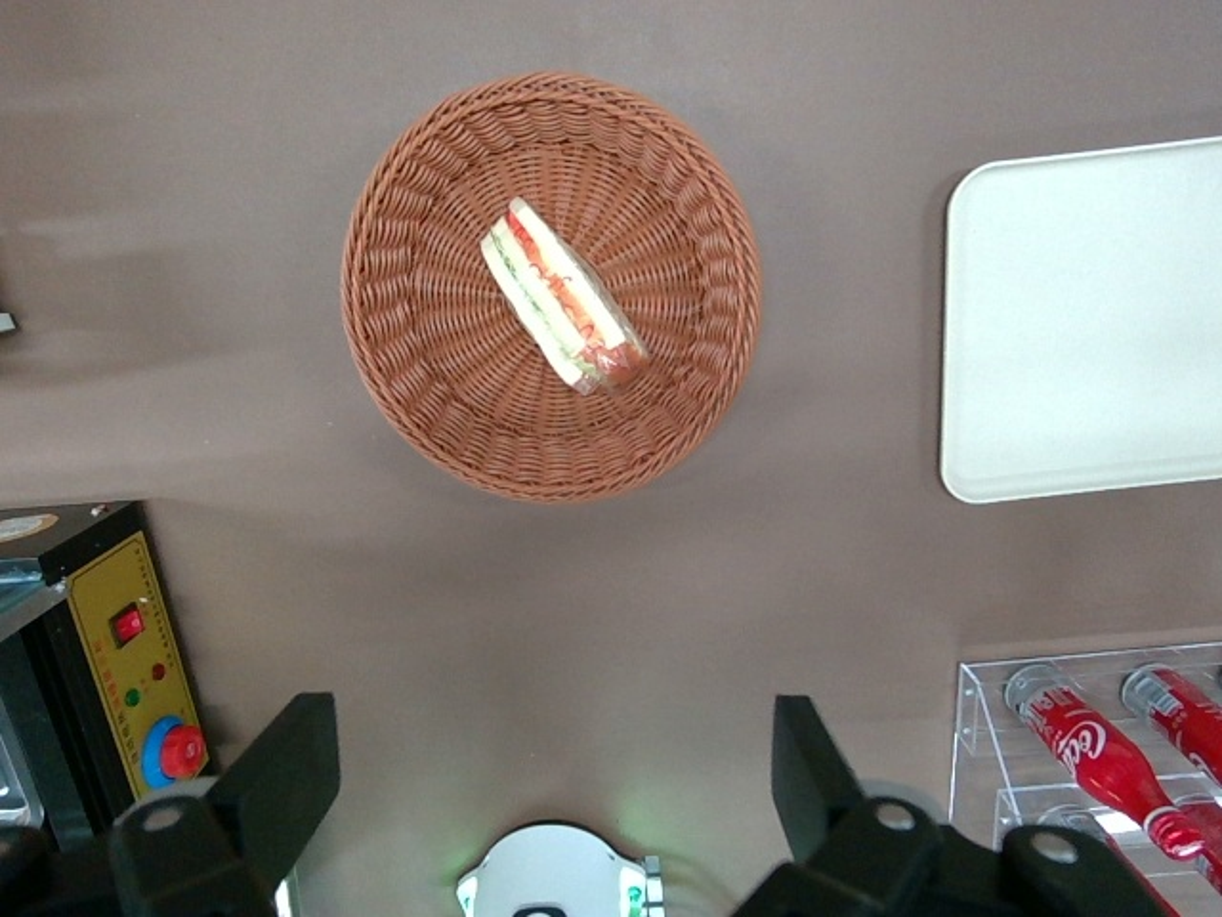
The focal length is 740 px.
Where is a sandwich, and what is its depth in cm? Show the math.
Location: (560, 300)
Edge pixels: (522, 322), (591, 274)
Apparent size = √((591 − 522)² + (322 − 274)²) = 84 px
Physical size ≈ 5.4 cm
Distance from the camera = focal length × physical size / apparent size = 740 × 5.4 / 84 = 47.6 cm
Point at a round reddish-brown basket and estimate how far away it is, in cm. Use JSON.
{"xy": [422, 363], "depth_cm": 56.7}
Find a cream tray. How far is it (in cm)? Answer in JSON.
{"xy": [1091, 323], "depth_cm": 57.6}
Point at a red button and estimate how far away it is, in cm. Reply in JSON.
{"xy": [128, 625], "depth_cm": 58.6}
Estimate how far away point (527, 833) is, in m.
0.70
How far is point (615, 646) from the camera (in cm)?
66.1
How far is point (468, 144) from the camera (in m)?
0.51
